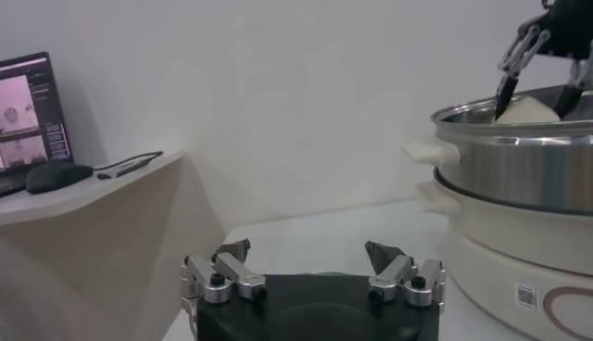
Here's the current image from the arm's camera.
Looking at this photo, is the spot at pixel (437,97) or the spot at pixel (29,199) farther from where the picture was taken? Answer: spot at pixel (437,97)
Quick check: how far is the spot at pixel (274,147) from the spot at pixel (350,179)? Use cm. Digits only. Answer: 18.9
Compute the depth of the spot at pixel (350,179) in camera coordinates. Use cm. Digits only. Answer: 70.3
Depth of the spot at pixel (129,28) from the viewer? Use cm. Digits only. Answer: 66.9
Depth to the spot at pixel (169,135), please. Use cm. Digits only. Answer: 72.2
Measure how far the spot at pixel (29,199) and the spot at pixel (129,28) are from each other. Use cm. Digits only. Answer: 41.7
